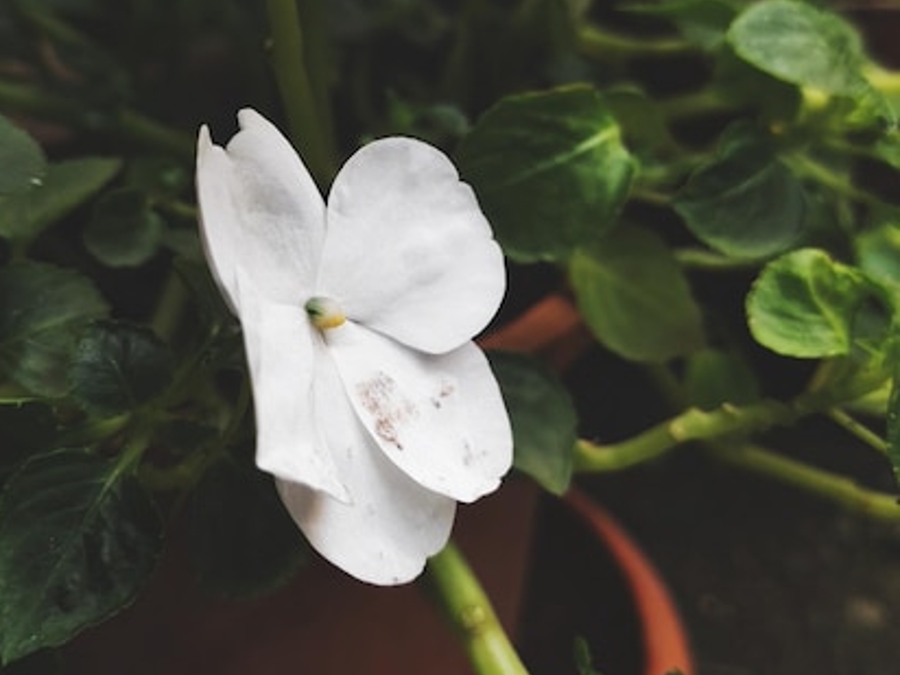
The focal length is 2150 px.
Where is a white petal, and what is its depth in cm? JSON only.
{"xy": [289, 394], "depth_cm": 20.3}
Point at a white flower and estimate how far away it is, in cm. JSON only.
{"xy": [359, 339], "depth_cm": 22.4}
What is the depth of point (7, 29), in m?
0.335
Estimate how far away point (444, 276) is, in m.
0.228
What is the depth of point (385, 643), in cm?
30.0
